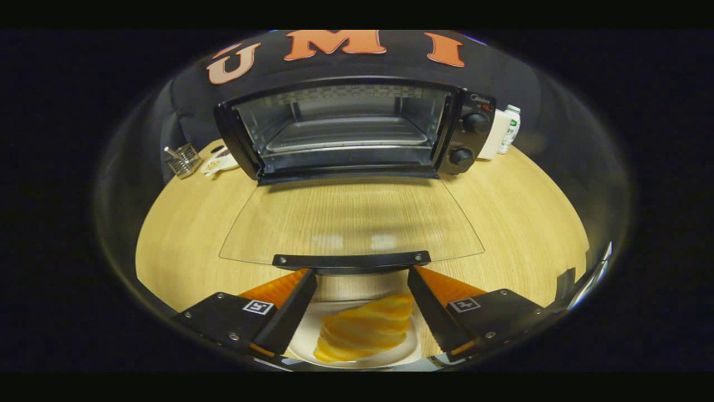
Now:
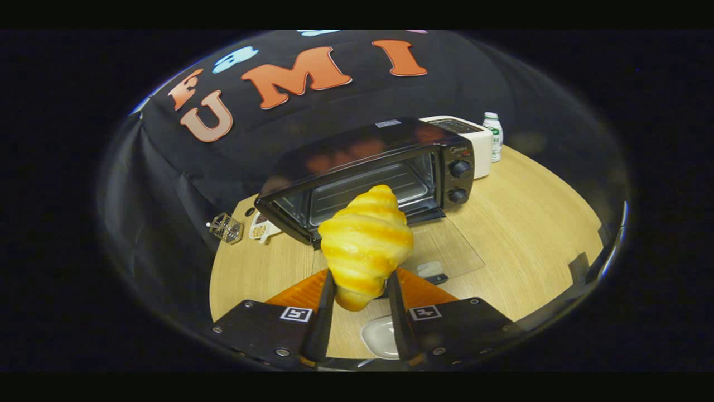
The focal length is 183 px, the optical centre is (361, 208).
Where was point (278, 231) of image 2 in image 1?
[231, 164]
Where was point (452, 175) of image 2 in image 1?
[464, 126]
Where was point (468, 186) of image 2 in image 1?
[476, 151]
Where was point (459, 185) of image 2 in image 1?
[467, 144]
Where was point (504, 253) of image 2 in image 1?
[499, 245]
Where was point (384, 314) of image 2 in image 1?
[324, 292]
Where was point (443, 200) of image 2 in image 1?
[442, 157]
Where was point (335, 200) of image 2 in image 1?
[309, 133]
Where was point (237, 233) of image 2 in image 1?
[192, 167]
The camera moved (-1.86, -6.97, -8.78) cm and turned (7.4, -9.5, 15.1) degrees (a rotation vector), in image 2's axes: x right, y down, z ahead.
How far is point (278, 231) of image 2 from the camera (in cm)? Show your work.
Match in image 1: (231, 164)
Lens distortion: too large to triangulate
Estimated depth ≈ 48.5 cm
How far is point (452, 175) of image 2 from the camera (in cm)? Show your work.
Match in image 1: (464, 126)
Lens distortion: too large to triangulate
Estimated depth ≈ 27.0 cm
